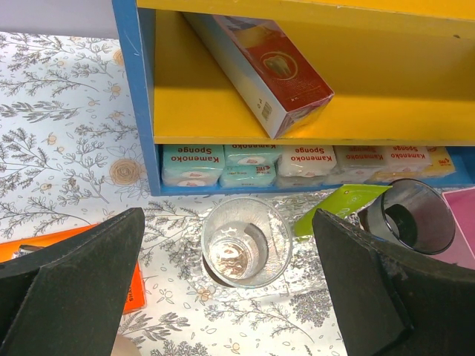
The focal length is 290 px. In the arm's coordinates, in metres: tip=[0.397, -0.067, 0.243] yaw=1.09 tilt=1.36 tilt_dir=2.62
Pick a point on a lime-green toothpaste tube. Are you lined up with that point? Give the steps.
Lime-green toothpaste tube: pixel (349, 198)
Where the gripper would land if lowered vertically: (205, 261)
Offset right in the image ≈ 0.127 m
Offset up in the image ≈ 0.056 m
Image right, in the arm's axes = (cos(yaw), sin(yaw)) = (cos(1.09), sin(1.09)) = (0.462, 0.887)
Image up, in the arm's axes = (-sin(yaw), cos(yaw)) = (-0.887, 0.462)
Move = offset right * image right + offset up * image up = 0.127 * (0.462, 0.887) + 0.056 * (-0.887, 0.462) = (0.009, 0.139) m
Goal = tip + move = (0.397, -0.067) + (0.009, 0.139) = (0.406, 0.072) m
Length of the move = sqrt(0.009^2 + 0.139^2) = 0.139 m
Lined up (within 0.02 m)? 0.139 >= 0.02, so no
